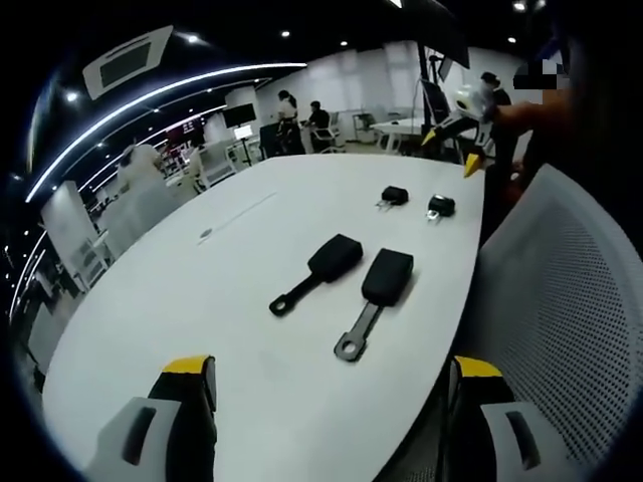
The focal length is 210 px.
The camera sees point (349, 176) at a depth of 62.0 cm.
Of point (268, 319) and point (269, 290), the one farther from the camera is point (269, 290).
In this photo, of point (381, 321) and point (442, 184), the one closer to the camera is point (381, 321).
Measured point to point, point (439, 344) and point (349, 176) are 54.6 cm apart.
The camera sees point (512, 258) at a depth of 19.6 cm.
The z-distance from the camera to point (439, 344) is 19.7 cm.
